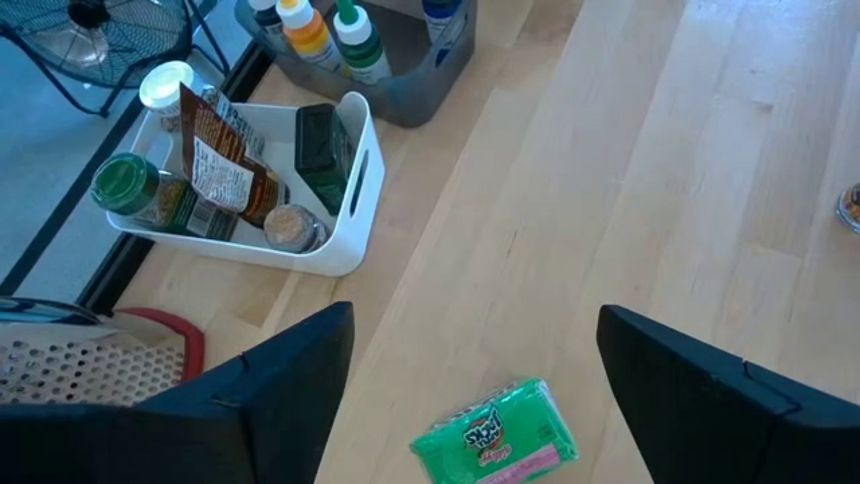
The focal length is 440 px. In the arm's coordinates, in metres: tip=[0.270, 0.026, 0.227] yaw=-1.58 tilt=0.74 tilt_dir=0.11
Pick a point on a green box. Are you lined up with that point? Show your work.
Green box: pixel (500, 433)
Spot straight below the gripper: (484, 390)
Offset right in the picture ≈ 0.007 m
Offset up in the picture ≈ -0.028 m
Picture right, in the arm's axes = (cos(yaw), sin(yaw)) = (cos(-1.58), sin(-1.58)) = (-0.009, -1.000)
Picture up, in the arm's axes = (-sin(yaw), cos(yaw)) = (1.000, -0.009)
Move = offset right × picture right + offset up × picture up = 0.007 × (-0.009, -1.000) + (-0.028) × (1.000, -0.009) = (-0.028, -0.007) m
Goal = tip + move = (0.270, 0.026) + (-0.028, -0.007) = (0.242, 0.019) m
Length of the move = √((-0.028)² + (-0.007)²) = 0.029 m
Lined up (within 0.02 m)? 0.029 ≥ 0.02, so no
